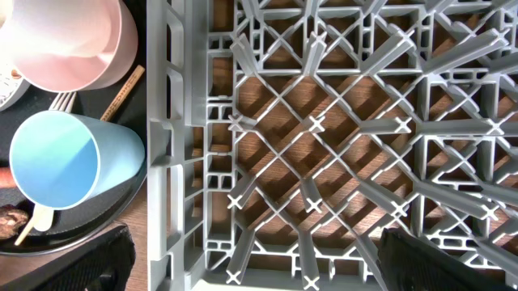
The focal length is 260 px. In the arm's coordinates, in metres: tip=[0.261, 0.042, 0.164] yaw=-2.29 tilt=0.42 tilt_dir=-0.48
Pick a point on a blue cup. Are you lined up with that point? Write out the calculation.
Blue cup: at (61, 162)
Spot straight below the gripper: (275, 175)
Offset right in the picture ~ -0.195 m
Offset up in the picture ~ 0.014 m
Picture right, in the arm's axes = (cos(yaw), sin(yaw)) = (cos(-2.29), sin(-2.29)) = (-0.659, -0.752)
Picture up, in the arm's axes = (-sin(yaw), cos(yaw)) = (0.752, -0.659)
Move = offset right * picture right + offset up * picture up = -0.195 * (-0.659, -0.752) + 0.014 * (0.752, -0.659) = (0.139, 0.137) m
New position = tip + move = (0.261, 0.042) + (0.139, 0.137) = (0.400, 0.179) m
Length of the move = sqrt(0.139**2 + 0.137**2) = 0.195 m
Lined up (within 0.02 m)? 0.195 >= 0.02, so no
